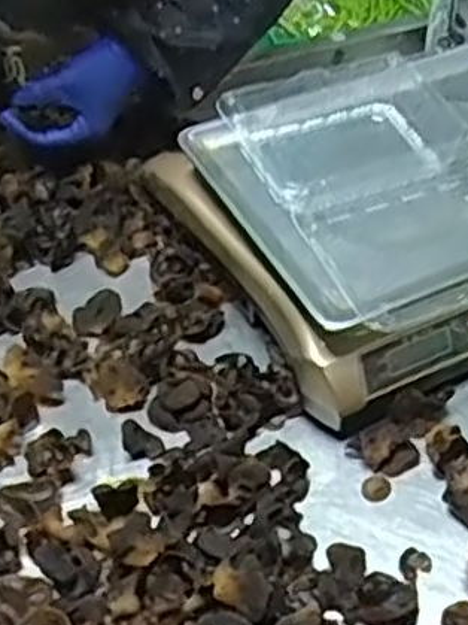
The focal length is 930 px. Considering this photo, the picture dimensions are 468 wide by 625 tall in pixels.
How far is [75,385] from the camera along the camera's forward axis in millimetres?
737

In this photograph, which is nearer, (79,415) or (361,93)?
(79,415)

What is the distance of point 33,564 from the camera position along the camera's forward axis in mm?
625

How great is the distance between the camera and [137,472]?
0.679 metres

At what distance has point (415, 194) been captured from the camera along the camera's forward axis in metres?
0.731

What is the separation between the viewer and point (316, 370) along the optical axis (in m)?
0.666

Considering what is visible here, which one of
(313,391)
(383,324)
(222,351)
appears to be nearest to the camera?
(383,324)

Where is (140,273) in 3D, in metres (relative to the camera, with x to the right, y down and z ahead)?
(-0.080, -0.033, 0.827)

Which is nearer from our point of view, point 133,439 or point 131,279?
point 133,439

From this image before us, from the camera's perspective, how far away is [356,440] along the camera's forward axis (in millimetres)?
685

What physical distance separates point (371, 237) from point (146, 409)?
0.213 m

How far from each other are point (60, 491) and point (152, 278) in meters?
0.212

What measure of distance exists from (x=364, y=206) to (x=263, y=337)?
14.0 cm

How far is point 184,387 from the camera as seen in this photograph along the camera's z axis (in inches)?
28.00

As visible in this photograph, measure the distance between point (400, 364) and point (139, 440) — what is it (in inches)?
7.91

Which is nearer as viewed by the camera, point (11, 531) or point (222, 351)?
point (11, 531)

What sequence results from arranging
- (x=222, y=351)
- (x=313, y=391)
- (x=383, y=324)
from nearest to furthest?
(x=383, y=324) → (x=313, y=391) → (x=222, y=351)

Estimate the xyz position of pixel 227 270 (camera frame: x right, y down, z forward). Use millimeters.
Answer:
(-5, -33, 767)

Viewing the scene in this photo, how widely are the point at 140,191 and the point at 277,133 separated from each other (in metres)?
0.146

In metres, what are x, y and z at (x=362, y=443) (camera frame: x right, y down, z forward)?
(0.095, 0.097, 0.681)

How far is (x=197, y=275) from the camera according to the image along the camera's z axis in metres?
0.797

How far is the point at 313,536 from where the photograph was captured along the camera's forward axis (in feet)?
2.168

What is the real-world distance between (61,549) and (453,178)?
405 millimetres
